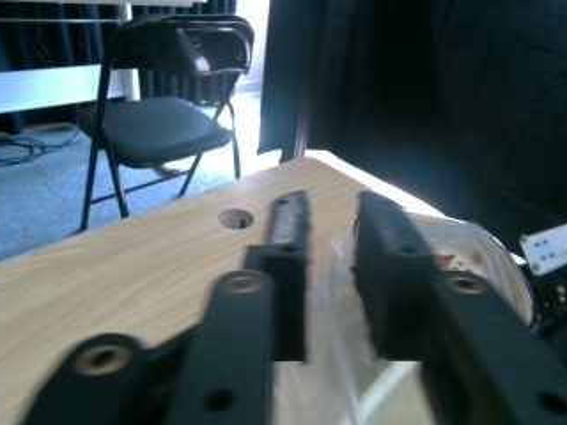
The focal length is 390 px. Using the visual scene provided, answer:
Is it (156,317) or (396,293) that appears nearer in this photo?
(396,293)

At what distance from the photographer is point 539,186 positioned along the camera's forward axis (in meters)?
1.17

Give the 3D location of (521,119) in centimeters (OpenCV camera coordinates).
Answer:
(73.7, -28.8, 115.8)

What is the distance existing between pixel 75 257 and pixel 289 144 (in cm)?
127.9

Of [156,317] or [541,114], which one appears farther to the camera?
[541,114]

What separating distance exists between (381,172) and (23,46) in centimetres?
157.8

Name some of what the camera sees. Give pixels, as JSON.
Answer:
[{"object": "thin sheet", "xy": [332, 293]}]

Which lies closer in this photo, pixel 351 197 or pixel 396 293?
pixel 396 293

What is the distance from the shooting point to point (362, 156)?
5.365 feet

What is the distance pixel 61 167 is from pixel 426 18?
1.60m

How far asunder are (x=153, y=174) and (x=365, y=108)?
958mm

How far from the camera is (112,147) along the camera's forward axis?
3.353 ft

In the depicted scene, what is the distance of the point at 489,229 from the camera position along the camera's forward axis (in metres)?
1.32

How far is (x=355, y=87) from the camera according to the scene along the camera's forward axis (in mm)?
1556

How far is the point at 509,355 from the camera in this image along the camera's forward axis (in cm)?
5.5

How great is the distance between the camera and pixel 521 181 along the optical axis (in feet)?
3.94

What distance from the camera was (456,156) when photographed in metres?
1.34

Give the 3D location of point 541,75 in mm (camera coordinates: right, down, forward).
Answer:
(751, -400, 1088)
